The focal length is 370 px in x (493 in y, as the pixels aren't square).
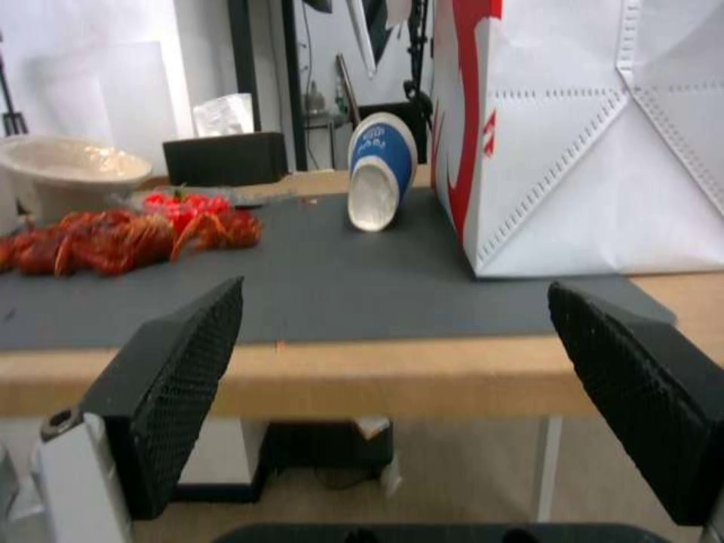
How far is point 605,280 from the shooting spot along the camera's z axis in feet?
0.794

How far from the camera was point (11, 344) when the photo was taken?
0.258 metres

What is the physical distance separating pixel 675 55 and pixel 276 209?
45.6 centimetres

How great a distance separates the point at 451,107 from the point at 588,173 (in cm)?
13.5

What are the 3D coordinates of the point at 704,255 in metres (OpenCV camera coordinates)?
(0.227, -0.007, 0.239)

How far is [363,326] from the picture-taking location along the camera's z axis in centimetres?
22.6

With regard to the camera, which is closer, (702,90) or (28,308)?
(702,90)

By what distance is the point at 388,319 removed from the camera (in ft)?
0.755

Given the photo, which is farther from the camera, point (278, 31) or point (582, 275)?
point (278, 31)

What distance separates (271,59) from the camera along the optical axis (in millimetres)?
1169

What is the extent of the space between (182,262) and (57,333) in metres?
0.118

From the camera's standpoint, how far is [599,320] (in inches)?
3.77

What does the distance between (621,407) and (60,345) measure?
320 millimetres

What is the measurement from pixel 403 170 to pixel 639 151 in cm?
23.6

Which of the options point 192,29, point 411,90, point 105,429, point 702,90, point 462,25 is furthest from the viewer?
point 411,90

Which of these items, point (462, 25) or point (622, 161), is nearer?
point (622, 161)

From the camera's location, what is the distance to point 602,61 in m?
0.221

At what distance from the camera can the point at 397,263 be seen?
1.014ft

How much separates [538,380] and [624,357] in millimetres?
86

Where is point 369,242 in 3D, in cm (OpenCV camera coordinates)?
(0.5, -2.1, 36.4)

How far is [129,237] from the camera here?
361mm

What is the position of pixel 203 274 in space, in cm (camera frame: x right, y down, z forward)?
(-14.9, 0.3, 33.5)

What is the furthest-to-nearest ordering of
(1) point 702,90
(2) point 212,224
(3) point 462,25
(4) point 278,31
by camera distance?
1. (4) point 278,31
2. (2) point 212,224
3. (3) point 462,25
4. (1) point 702,90
